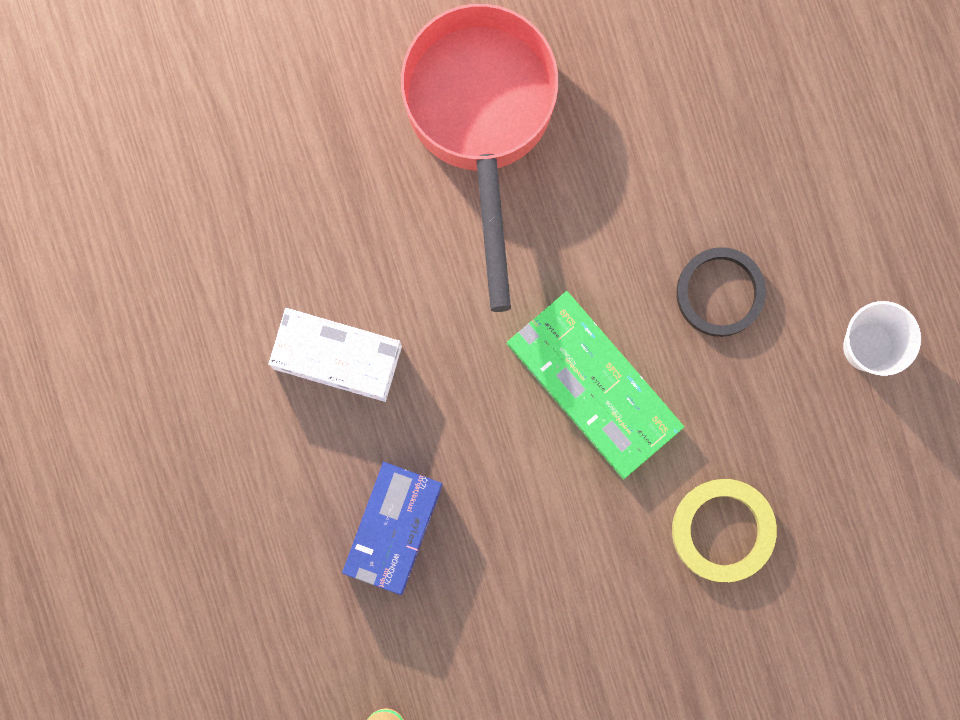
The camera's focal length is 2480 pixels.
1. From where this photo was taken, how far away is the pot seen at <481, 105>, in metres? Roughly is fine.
2.8 meters
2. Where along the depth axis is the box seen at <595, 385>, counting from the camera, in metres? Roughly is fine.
2.7 meters
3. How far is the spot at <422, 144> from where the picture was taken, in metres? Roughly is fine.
2.8 meters
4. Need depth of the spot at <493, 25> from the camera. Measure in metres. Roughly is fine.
2.8 meters
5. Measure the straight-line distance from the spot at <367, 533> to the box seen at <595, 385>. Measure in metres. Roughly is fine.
0.3 meters
